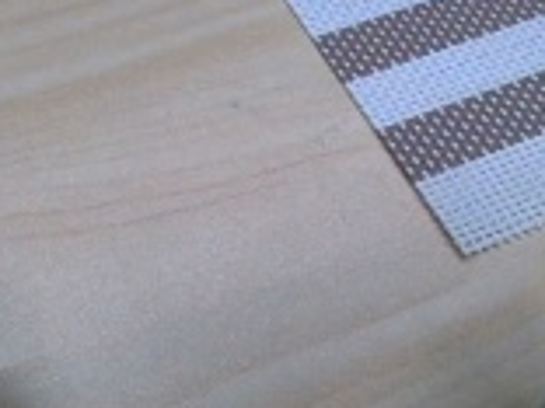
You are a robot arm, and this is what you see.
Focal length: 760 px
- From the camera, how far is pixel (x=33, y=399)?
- About 100 mm
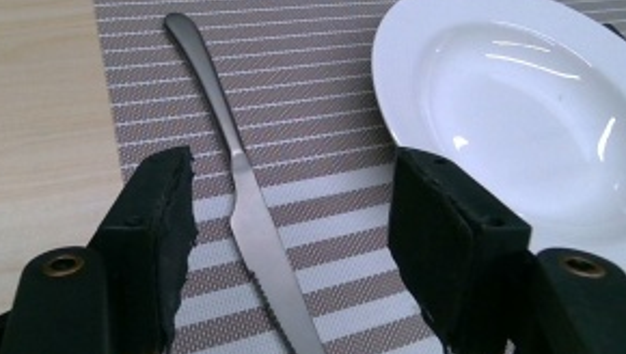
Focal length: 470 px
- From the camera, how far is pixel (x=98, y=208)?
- About 208 mm
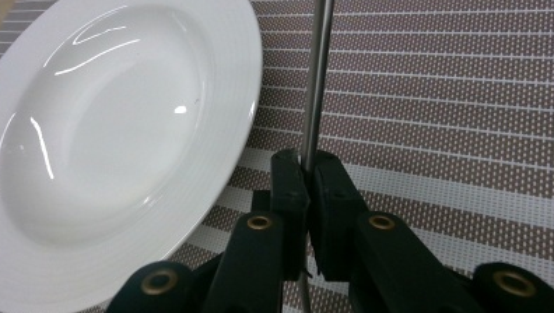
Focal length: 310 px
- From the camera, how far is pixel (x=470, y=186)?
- About 125 mm
